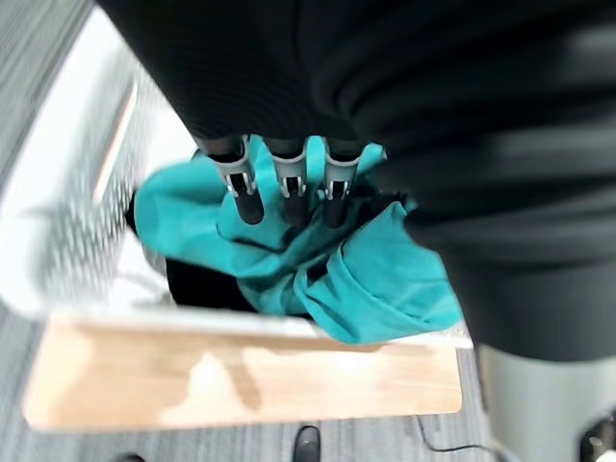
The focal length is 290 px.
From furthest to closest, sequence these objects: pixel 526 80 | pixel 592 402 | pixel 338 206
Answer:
1. pixel 338 206
2. pixel 592 402
3. pixel 526 80

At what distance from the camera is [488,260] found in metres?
0.061

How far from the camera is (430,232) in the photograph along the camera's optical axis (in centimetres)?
6.7

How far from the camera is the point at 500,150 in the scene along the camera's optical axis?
0.052m

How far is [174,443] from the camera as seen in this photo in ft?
2.336

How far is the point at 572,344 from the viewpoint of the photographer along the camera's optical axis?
0.065 m

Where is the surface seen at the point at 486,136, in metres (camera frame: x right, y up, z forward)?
(0.031, 0.019, 0.054)

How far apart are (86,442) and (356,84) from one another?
94.1cm

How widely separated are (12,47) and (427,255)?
1291 mm

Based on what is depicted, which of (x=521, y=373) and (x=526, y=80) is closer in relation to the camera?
(x=526, y=80)

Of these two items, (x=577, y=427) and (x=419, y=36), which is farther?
(x=577, y=427)

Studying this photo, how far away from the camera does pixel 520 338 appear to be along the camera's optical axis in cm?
6.8

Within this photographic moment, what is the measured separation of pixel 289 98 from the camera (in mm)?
75

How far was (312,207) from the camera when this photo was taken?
0.196 metres

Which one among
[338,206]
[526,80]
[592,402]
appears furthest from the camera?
[338,206]

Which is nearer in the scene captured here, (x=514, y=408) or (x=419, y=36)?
(x=419, y=36)

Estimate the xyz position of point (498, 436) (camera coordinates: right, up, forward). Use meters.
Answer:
(0.053, -0.057, 0.084)

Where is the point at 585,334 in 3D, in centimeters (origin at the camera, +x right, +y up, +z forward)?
(5.9, -2.1, 6.3)

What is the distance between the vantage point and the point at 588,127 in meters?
0.048

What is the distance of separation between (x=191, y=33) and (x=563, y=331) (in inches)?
4.01

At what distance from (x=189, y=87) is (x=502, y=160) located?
75 millimetres

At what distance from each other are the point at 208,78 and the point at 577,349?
107 mm

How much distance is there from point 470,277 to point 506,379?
0.033 metres
